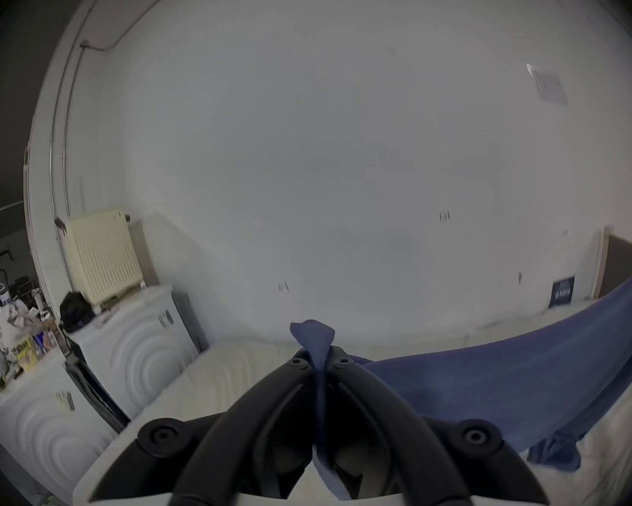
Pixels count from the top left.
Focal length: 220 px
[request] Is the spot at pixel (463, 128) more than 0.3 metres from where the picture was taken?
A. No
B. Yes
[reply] B
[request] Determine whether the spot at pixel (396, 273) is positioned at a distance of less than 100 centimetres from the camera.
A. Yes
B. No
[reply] A
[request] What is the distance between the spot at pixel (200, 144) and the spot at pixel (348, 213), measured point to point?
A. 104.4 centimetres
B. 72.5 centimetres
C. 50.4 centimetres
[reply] B
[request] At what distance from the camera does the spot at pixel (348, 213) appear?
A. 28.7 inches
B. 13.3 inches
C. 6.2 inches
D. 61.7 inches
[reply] A
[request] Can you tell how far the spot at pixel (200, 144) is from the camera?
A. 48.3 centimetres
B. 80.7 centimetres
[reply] B
